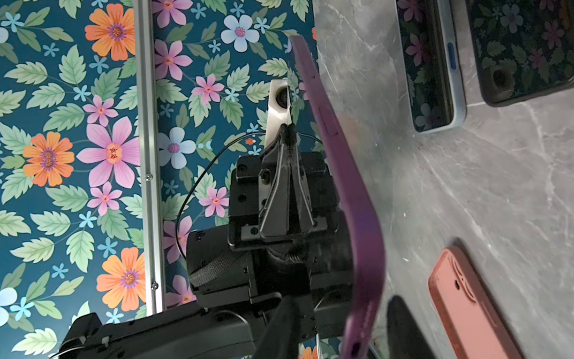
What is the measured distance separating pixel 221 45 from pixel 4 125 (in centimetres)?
46.7

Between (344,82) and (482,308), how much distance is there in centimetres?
39.0

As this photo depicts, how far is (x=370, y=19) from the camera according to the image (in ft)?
1.28

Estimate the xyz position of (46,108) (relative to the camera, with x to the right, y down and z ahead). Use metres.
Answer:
(-0.509, -0.152, 0.760)

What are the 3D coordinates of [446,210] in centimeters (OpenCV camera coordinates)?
(14.8, 2.7, 27.8)

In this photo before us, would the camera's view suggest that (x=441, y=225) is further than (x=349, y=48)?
No

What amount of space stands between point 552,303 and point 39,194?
89.8 cm

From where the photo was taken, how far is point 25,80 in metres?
0.75

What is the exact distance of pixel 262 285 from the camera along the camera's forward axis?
327 mm

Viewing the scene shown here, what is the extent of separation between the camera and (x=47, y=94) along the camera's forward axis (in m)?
0.76

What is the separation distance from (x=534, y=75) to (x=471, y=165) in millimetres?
91

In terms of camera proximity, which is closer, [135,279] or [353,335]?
[353,335]

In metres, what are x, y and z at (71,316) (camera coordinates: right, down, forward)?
(-0.440, 0.259, 0.795)

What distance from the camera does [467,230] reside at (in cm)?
25.1

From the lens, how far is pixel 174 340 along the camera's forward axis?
1.128ft

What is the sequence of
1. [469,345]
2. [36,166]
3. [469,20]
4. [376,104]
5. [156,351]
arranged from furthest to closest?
[36,166] > [376,104] > [156,351] > [469,345] > [469,20]

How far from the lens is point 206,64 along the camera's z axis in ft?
2.57

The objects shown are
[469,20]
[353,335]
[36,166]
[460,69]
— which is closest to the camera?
[353,335]

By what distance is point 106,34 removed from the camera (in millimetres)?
757

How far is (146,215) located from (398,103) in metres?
0.61

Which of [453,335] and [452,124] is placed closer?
[452,124]

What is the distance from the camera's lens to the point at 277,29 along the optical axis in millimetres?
790

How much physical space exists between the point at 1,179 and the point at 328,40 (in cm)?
73.0
